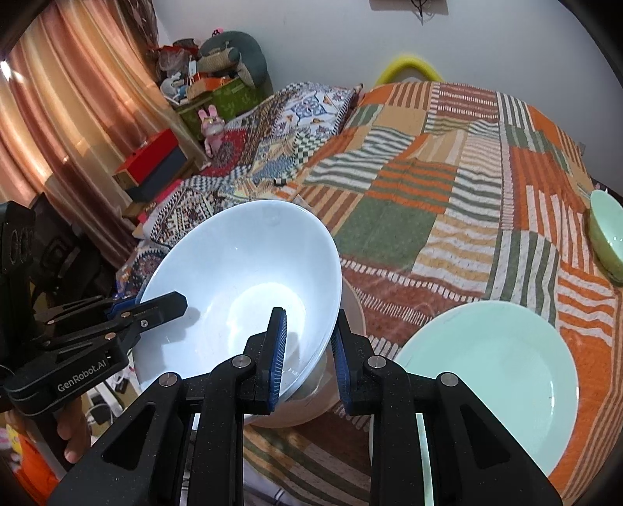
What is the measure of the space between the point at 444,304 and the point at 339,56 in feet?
4.892

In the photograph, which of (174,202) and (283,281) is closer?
(283,281)

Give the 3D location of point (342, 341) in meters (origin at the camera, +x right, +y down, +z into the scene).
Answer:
(0.015, 0.032, 0.088)

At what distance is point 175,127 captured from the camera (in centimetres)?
124.1

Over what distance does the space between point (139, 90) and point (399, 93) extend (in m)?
1.496

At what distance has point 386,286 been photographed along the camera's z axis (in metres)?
0.234

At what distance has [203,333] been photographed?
161 millimetres

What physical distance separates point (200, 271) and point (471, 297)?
23.6 centimetres

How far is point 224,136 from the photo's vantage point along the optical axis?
2.645ft

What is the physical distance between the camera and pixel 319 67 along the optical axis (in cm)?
114.1

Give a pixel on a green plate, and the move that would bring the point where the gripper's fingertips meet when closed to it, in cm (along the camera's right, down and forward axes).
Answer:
[491, 370], offset (15.4, 5.6, 1.0)

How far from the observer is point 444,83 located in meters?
0.483

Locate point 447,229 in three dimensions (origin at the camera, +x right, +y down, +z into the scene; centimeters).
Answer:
(17.0, -3.5, 24.9)

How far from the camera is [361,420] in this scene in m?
0.159

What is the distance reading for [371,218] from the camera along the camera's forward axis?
298 millimetres

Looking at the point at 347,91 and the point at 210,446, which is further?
the point at 347,91

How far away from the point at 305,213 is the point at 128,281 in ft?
1.997

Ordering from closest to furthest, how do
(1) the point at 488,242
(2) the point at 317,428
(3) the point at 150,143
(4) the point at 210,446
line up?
(4) the point at 210,446 < (2) the point at 317,428 < (1) the point at 488,242 < (3) the point at 150,143
